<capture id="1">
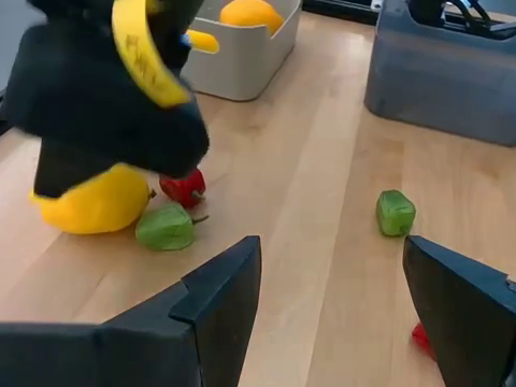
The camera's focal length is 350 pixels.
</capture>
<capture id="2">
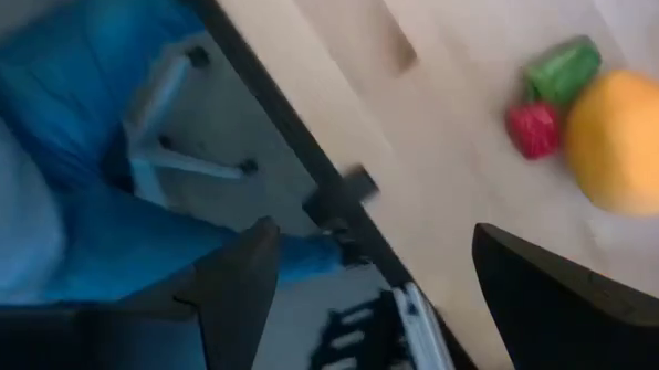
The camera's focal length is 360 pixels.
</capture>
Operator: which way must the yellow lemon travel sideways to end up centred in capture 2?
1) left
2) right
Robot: 1
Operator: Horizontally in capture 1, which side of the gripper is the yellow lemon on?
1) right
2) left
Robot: 2
